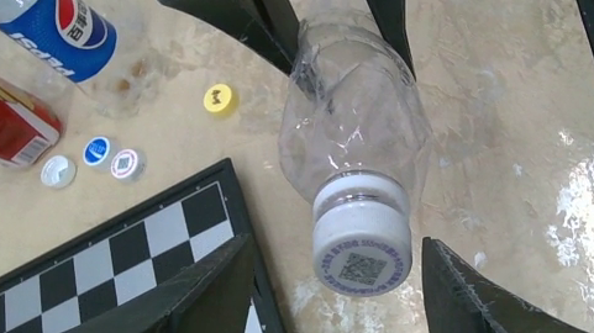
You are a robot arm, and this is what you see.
Which way would a fan aimed from the yellow cap seen at x=221, y=100 at the white cap seen at x=363, y=234 push the air, left or right as seen by the camera? Answer in JSON.
Answer:
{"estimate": "right"}
Would a student be correct in claiming the camera is closer to the yellow cap seen at x=221, y=100 than to the white cap seen at x=363, y=234? Answer in JSON.
Answer:
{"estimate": "no"}
Should the photographer's focus distance for the yellow cap seen at x=221, y=100 be set farther or nearer compared with that for the white cap seen at x=363, y=234? Answer in JSON.
Answer:
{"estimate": "farther"}
In the camera image, the white cap seen at x=363, y=234 is absent from which side of the yellow cap seen at x=221, y=100: right or left? Answer in JSON.
Answer:
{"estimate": "left"}
If the chessboard seen at x=133, y=253 had to be moved to sit on the centre marker, should it go right or left? Answer in JSON.
Answer:
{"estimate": "right"}
Trimming the picture strip by strip from its top, does the yellow cap seen at x=221, y=100 survive longer than the white cap seen at x=363, y=234? Answer in JSON.
Answer:
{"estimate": "no"}
